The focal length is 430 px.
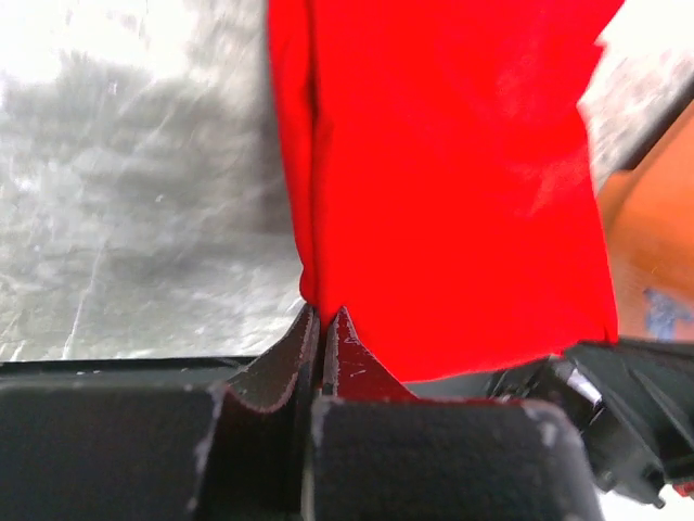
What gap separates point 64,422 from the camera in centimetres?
3.2

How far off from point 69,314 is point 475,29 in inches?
9.22

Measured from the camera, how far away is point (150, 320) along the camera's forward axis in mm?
197

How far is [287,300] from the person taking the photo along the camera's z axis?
0.239 metres

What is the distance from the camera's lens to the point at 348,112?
0.615 ft

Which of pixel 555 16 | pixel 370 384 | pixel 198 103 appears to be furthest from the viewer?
pixel 555 16

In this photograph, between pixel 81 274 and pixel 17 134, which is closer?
pixel 17 134

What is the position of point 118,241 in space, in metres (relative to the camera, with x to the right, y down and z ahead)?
(-0.093, -0.009, 0.173)

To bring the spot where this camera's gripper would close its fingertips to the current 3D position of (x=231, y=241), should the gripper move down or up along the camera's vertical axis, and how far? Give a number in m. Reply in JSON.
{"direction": "up", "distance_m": 0.028}

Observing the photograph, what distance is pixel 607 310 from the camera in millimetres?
244

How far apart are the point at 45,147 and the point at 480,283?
20.4cm

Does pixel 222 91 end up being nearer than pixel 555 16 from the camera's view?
Yes

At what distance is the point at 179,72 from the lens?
0.157 meters

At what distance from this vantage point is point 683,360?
0.719 feet

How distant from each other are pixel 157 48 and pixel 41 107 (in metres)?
0.044

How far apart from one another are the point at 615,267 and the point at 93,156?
442 mm

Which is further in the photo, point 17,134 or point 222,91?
point 222,91

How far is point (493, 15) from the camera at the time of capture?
22.0 cm

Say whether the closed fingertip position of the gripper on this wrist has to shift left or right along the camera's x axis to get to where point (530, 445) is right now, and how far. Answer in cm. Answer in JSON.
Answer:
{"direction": "right", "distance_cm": 2.0}

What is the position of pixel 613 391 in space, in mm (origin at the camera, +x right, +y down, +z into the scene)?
(155, 74, 242)

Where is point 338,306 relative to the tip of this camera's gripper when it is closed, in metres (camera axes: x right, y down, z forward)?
(0.004, -0.003, -0.002)

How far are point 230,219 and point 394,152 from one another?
8.5 centimetres

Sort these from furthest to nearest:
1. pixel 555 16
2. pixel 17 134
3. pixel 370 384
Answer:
pixel 555 16 > pixel 17 134 > pixel 370 384

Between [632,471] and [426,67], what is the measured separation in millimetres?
404

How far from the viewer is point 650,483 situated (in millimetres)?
381

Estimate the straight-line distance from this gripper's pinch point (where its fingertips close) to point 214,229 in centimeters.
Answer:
7.8

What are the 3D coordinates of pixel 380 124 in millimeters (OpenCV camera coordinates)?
(16, -65, 200)
